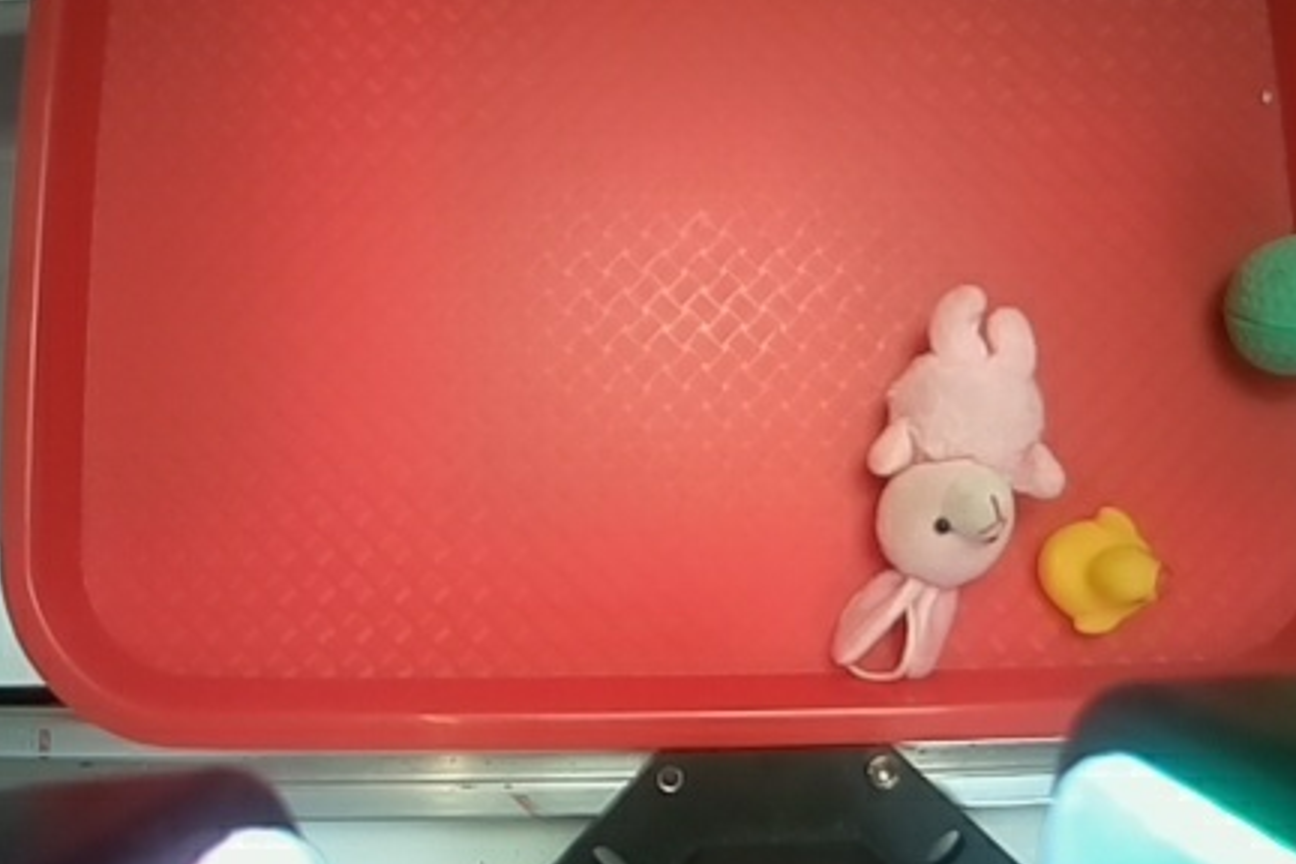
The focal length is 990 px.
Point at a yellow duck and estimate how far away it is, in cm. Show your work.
Location: (1096, 562)
Edges: (1051, 602), (1144, 540)
Size in the image = sqrt((1144 - 1051)**2 + (602 - 540)**2) = 112 px
Physical size ~ 3.3 cm
Depth = focal length * physical size / size in the image = 990 * 3.3 / 112 = 29.2 cm
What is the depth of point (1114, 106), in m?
0.322
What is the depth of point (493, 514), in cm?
30.7
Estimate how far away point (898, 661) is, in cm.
30.0
